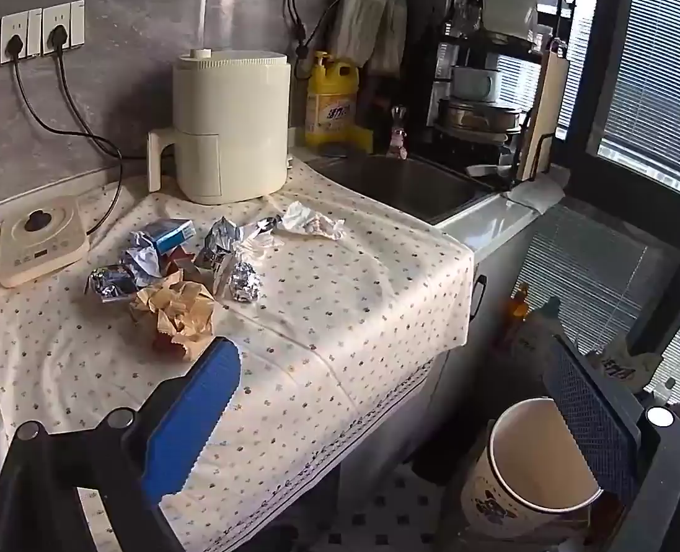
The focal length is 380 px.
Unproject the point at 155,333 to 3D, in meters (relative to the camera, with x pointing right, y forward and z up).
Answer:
(-0.209, 0.392, -0.069)

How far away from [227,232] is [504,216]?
1.749ft

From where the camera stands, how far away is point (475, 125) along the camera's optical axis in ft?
2.664

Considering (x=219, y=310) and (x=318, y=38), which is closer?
(x=219, y=310)

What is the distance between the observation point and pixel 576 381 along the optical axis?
0.277 ft

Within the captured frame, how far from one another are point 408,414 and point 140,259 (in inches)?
26.43

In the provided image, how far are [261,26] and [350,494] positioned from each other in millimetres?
1152

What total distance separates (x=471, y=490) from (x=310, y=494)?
0.304m

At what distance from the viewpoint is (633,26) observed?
21.99 inches

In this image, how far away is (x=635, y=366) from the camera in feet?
2.667

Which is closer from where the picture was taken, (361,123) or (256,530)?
(256,530)

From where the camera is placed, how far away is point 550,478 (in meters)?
0.643

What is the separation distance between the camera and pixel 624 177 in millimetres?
747

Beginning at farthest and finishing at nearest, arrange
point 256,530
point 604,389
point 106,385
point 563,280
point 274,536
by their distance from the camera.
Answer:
point 563,280, point 274,536, point 256,530, point 106,385, point 604,389

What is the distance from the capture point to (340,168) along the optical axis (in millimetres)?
883

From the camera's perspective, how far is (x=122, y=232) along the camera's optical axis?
0.548 metres

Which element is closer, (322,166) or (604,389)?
(604,389)

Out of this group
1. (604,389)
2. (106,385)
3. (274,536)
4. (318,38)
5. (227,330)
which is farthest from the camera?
(318,38)

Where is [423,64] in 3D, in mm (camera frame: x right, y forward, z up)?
(215, 903, 574)

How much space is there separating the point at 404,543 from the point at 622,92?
55.52 inches

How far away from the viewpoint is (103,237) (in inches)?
20.85

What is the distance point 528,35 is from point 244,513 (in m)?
1.030

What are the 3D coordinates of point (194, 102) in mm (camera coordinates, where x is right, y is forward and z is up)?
(-238, 529, 265)
